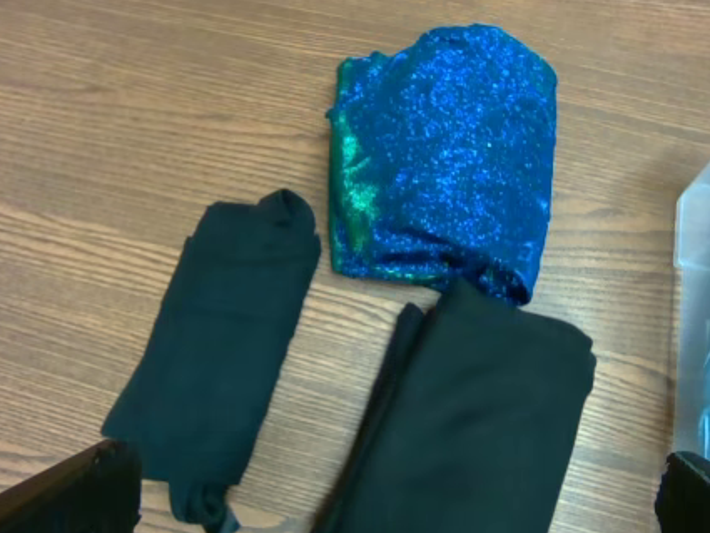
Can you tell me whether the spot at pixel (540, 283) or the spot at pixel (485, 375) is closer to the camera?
The spot at pixel (485, 375).
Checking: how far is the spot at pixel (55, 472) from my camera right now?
0.082 meters.
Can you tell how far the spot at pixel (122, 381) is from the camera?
0.393 meters.
